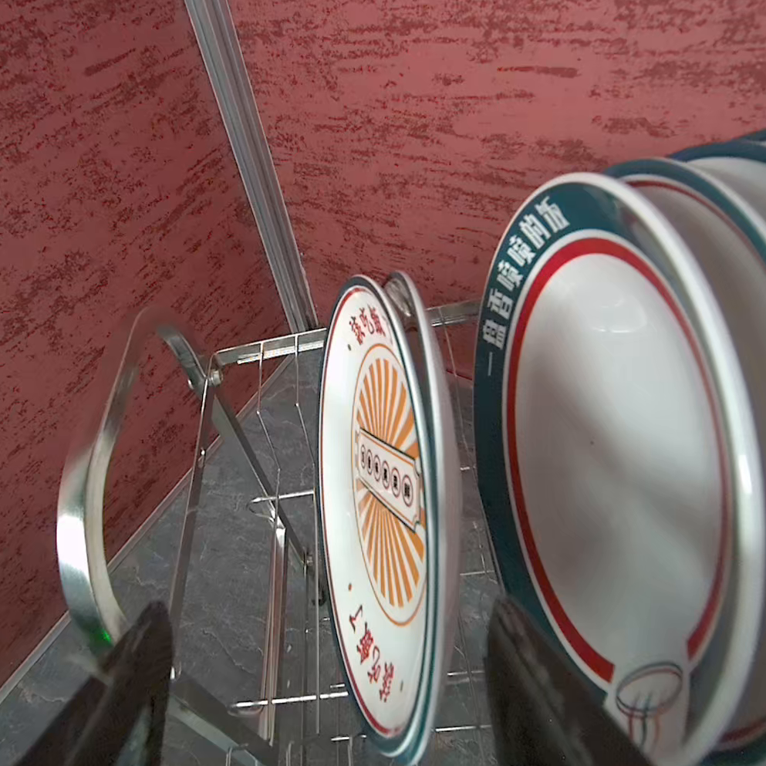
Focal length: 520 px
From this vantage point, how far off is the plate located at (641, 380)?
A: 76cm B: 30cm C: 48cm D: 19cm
D: 19cm
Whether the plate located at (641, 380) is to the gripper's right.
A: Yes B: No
A: Yes
